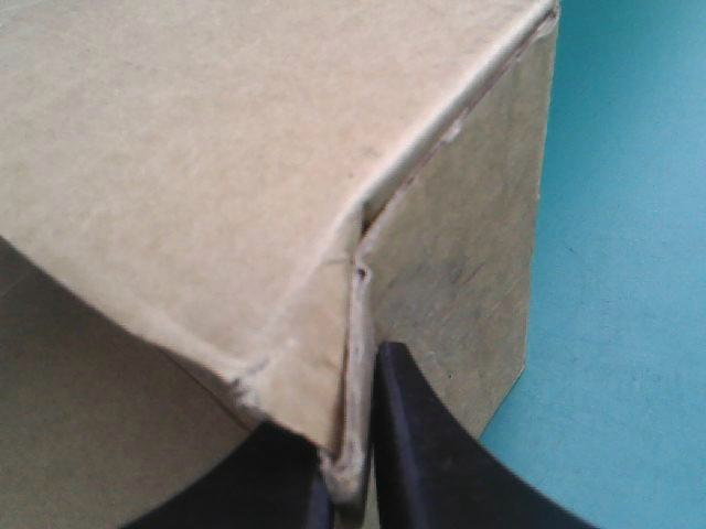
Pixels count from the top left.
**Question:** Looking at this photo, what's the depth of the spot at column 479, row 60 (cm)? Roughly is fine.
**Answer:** About 11 centimeters.

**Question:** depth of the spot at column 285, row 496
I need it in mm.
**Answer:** About 65 millimeters.

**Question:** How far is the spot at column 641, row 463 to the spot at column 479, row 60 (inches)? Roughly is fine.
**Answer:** About 7 inches.

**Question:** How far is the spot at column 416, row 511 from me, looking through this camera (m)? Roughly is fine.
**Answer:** About 0.06 meters.

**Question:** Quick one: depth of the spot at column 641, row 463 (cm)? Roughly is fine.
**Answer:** About 21 centimeters.

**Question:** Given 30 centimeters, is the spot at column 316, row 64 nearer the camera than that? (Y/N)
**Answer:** Y.

